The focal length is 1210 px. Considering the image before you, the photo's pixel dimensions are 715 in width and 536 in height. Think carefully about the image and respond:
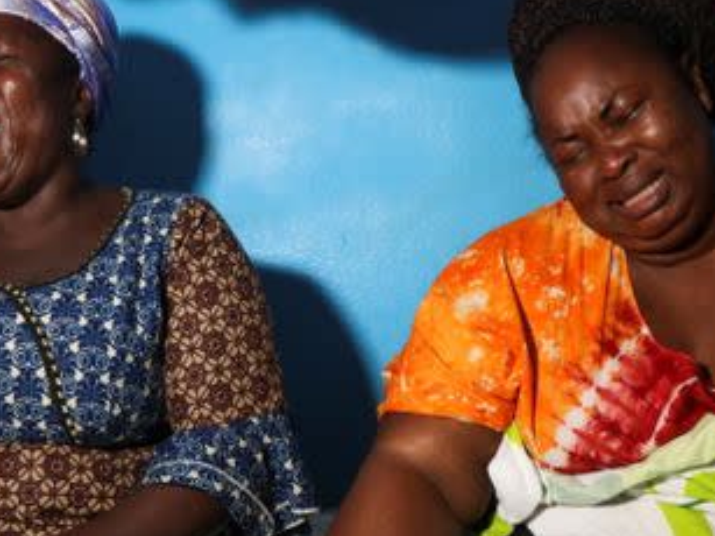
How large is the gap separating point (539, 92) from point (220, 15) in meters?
0.90

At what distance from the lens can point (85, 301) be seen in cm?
150

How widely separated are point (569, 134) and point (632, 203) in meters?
0.10

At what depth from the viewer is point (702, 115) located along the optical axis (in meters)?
1.37

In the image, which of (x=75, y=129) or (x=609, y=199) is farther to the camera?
(x=75, y=129)

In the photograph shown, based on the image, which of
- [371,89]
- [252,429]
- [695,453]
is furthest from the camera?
[371,89]

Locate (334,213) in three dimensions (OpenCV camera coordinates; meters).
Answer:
(-0.04, -0.09, 2.14)

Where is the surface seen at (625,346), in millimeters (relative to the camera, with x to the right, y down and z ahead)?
(308, 89, 1364)

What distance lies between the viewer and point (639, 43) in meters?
1.35

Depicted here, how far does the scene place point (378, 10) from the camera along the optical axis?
2.11 metres

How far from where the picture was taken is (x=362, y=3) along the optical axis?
2109 millimetres

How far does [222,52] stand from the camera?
2.12 metres

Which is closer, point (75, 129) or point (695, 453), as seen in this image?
point (695, 453)

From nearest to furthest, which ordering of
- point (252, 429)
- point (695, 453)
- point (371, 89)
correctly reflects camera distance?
point (695, 453) → point (252, 429) → point (371, 89)

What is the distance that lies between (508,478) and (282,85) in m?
1.01

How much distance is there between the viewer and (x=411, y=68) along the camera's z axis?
212 centimetres

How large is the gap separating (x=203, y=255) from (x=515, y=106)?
2.64 ft

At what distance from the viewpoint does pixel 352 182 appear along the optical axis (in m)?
2.14

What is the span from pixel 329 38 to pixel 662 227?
0.94m

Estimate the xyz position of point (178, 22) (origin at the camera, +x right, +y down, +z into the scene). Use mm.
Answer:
(-302, -417, 2124)

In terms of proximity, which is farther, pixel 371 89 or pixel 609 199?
pixel 371 89

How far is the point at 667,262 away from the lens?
1398 mm

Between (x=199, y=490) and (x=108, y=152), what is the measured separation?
0.90m
